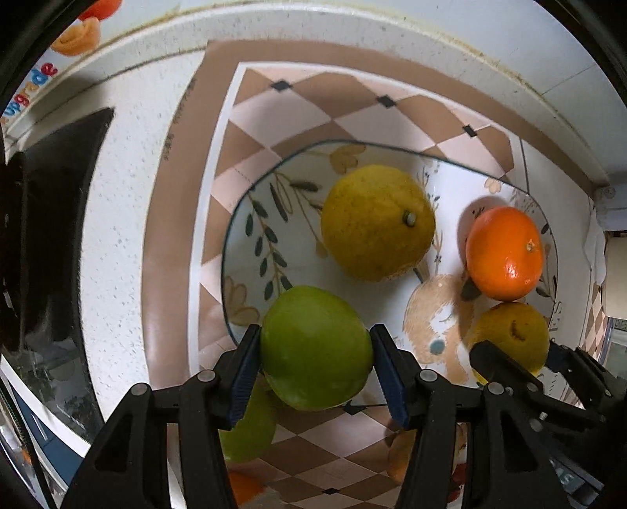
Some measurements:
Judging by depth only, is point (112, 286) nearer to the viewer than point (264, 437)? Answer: No.
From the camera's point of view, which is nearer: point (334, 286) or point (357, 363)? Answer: Point (357, 363).
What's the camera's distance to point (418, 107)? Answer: Roughly 0.155 m.
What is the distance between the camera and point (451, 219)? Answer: Roughly 0.150 m.
